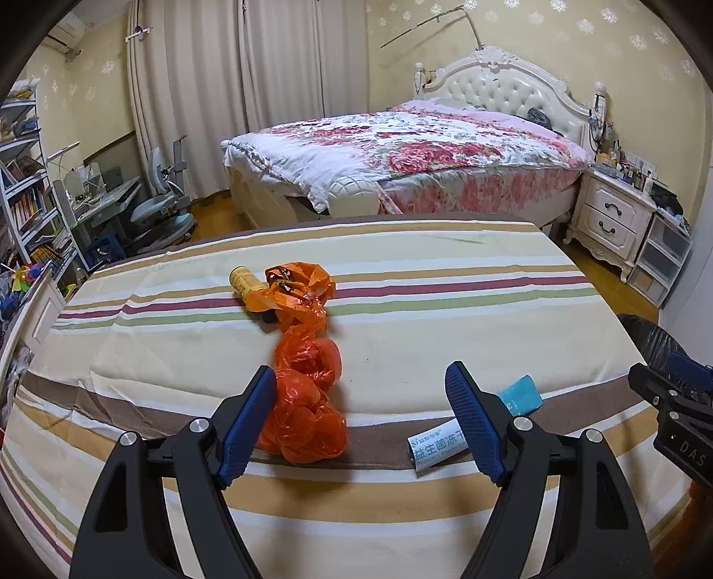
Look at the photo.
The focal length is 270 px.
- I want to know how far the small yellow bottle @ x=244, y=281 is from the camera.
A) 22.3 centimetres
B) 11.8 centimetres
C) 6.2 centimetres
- A
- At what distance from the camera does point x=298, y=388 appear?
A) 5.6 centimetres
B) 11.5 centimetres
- B
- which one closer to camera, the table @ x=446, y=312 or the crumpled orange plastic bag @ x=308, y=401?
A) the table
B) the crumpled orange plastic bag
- B
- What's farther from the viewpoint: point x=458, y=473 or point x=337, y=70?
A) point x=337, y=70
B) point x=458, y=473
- A
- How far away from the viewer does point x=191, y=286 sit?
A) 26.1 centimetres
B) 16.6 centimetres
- A
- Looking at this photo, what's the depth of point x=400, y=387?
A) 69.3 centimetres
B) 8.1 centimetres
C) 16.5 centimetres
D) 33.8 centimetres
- C
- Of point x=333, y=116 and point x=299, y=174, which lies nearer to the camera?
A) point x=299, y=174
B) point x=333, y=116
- A
